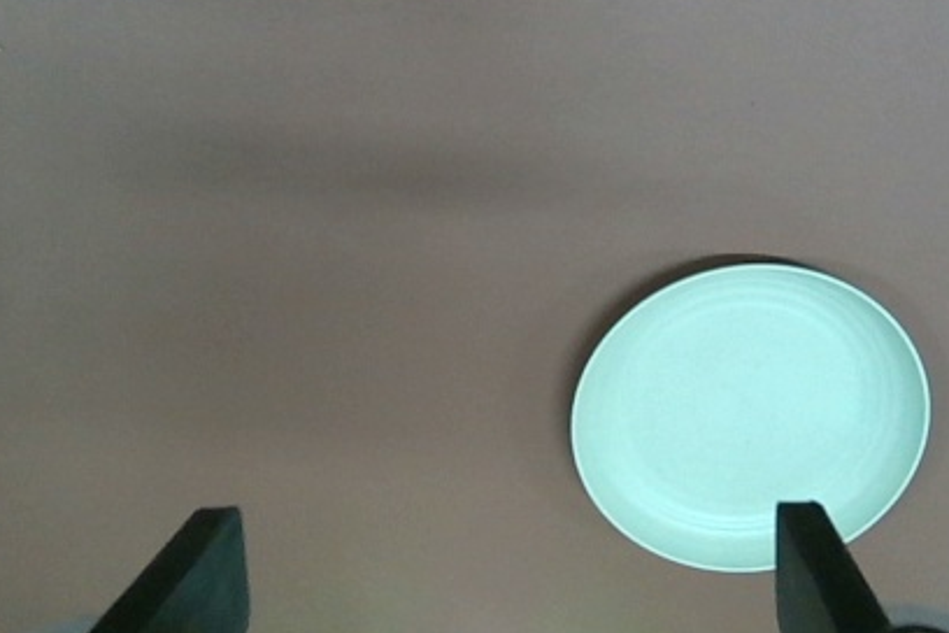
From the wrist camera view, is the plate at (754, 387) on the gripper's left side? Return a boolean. False
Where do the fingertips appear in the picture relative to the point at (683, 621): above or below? Above.
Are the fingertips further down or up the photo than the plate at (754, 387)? Down.
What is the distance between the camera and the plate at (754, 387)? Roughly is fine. 23 in.
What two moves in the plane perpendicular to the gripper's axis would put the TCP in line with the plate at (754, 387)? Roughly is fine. Right by 5 in; down by 4 in.
